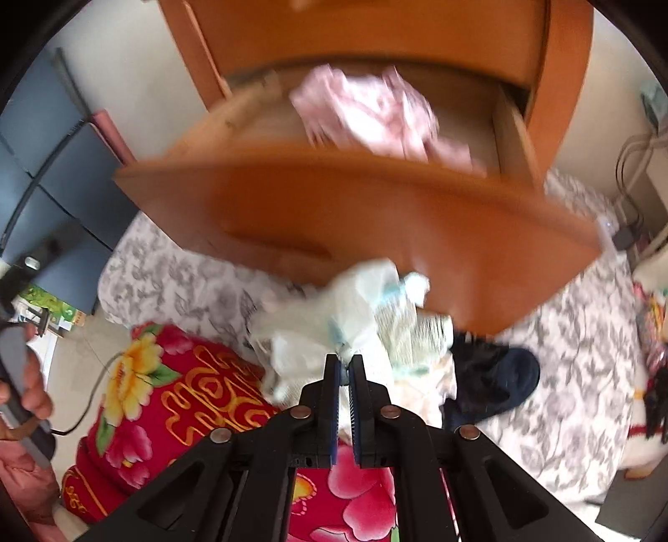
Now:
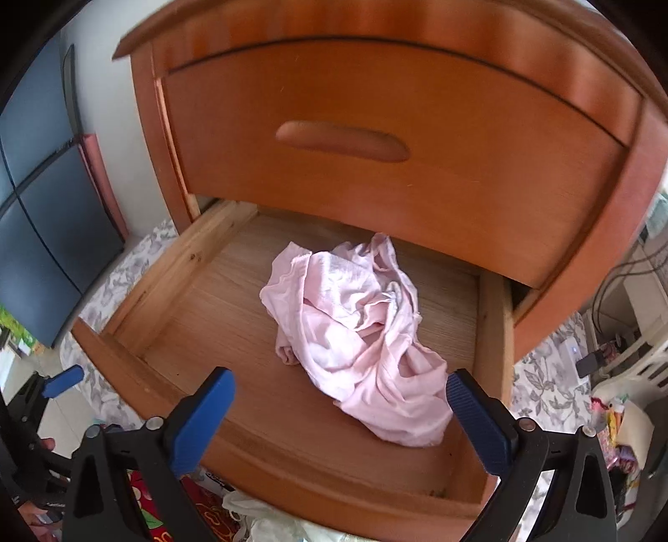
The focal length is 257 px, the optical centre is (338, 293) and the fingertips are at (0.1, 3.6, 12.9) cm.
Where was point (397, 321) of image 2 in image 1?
[414, 112]
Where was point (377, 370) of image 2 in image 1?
[403, 141]
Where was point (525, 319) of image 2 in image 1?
[531, 120]
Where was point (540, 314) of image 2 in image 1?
[544, 112]
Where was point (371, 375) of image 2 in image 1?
[399, 143]
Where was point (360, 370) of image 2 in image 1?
[387, 140]
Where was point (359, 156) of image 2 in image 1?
[358, 7]
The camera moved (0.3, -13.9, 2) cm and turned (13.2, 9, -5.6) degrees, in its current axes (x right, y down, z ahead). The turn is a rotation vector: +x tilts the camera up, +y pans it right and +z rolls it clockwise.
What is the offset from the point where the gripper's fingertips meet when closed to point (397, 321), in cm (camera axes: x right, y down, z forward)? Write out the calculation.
Same point in image 1: (414, 112)
Lens distortion: too large to triangulate
Depth by eye ≈ 21.2 cm
Right of the camera ≈ 5.0 cm
Down from the camera ≈ 2.4 cm
From the fingertips = (right, down, depth) − fingertips = (5.0, 2.4, 21.2) − (0.1, 3.6, 12.9) = (4.9, -1.2, 8.3) cm
Would the fingertips close on that exact spot? no
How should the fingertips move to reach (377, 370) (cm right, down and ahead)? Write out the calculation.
Same point in image 1: (403, 141)
Lens distortion: too large to triangulate
Depth by eye ≈ 19.6 cm
Right of the camera ≈ 3.1 cm
Down from the camera ≈ 6.1 cm
From the fingertips = (right, down, depth) − fingertips = (3.1, 6.1, 19.6) − (0.1, 3.6, 12.9) = (3.0, 2.5, 6.7) cm
Would the fingertips close on that exact spot? no
